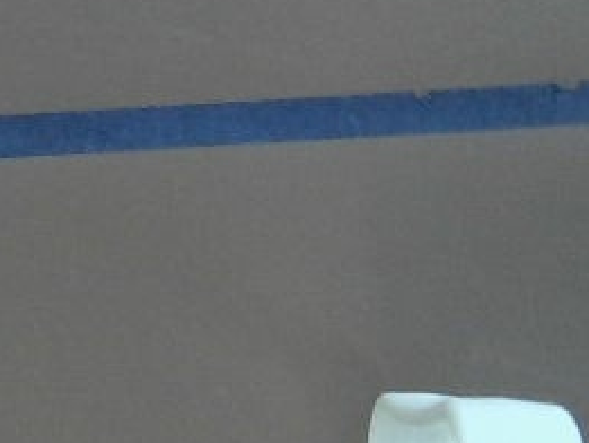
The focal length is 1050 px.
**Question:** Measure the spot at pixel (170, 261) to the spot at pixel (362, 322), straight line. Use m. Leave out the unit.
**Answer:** 0.045

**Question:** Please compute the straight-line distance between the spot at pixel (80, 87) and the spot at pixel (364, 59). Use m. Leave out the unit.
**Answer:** 0.065

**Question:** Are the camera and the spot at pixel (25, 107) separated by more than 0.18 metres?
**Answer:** yes

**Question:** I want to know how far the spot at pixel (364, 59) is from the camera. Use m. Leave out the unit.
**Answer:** 0.248

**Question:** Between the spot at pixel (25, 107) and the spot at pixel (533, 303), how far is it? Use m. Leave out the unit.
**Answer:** 0.123

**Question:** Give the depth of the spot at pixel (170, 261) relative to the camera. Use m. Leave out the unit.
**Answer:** 0.236

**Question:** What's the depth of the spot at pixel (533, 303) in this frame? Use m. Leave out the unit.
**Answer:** 0.244

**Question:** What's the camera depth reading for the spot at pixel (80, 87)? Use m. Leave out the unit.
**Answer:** 0.240

